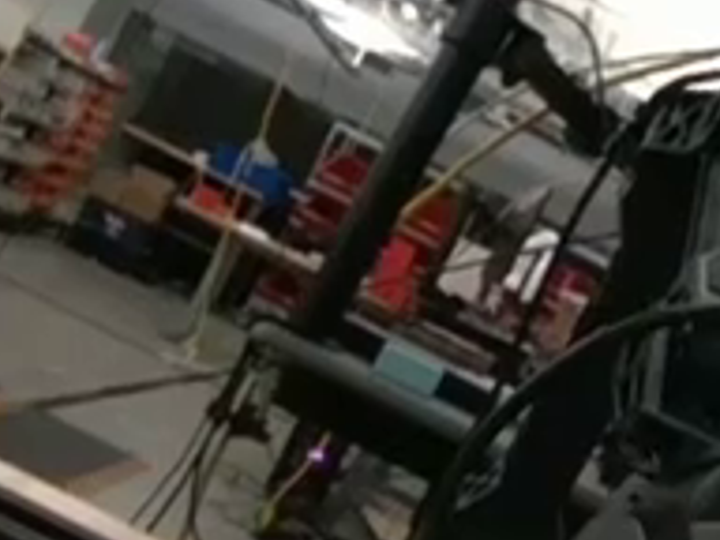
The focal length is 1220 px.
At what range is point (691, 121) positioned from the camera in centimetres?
60.8

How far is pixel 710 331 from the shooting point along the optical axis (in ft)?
1.33

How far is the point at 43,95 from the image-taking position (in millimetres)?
5435

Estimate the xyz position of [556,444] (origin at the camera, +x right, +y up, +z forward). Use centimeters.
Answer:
(10.2, -9.0, 61.4)

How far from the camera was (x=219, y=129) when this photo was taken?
211.20 inches

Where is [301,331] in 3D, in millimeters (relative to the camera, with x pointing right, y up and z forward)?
(-53, -63, 1228)

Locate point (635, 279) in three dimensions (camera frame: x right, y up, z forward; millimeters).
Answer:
(143, -5, 619)

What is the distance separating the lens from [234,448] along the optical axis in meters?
1.40

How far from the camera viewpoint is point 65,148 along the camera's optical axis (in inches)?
214.72

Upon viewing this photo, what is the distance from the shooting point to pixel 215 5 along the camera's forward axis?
17.141 ft

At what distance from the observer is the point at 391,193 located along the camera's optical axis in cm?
121.2

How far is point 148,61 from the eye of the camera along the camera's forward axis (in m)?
5.37
